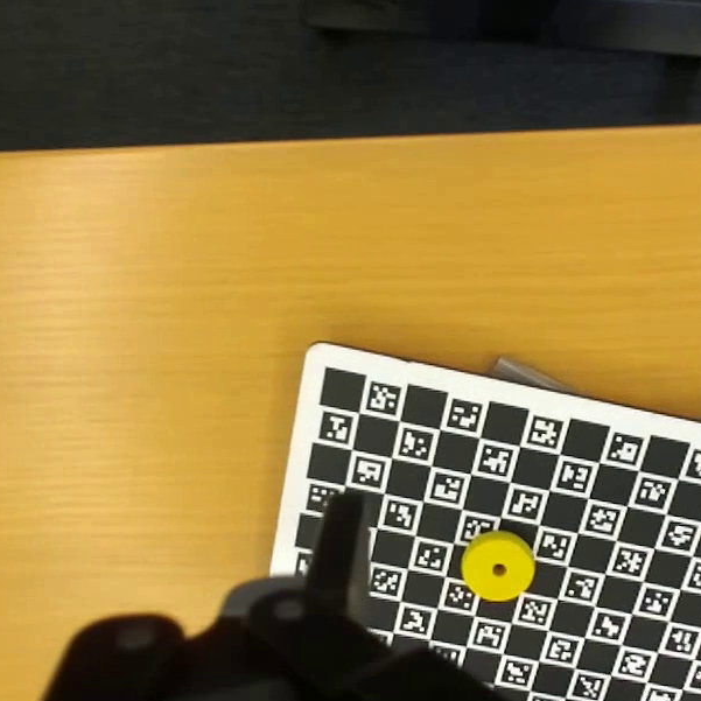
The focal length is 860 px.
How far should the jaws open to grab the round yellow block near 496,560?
3.6 centimetres wide.
